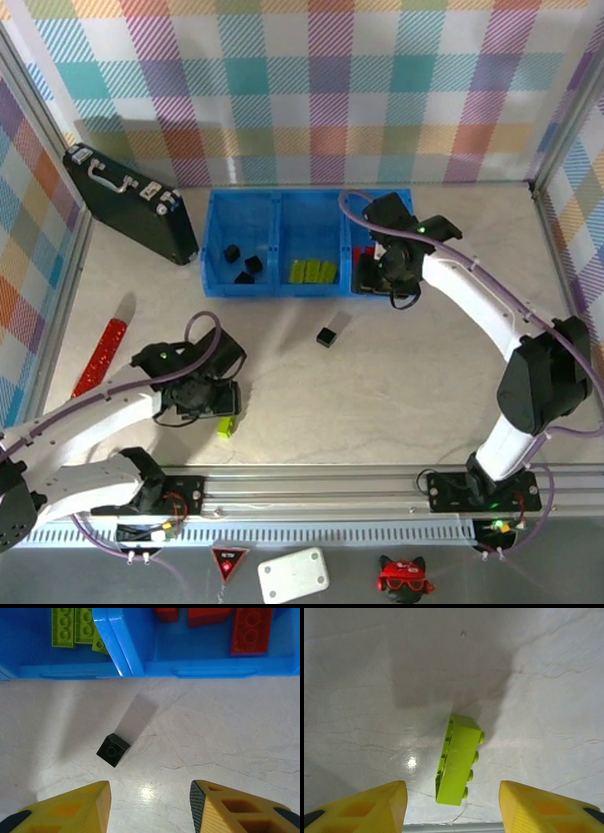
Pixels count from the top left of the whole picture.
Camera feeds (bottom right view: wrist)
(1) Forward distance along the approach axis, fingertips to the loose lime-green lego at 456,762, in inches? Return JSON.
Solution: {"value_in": 1.4}
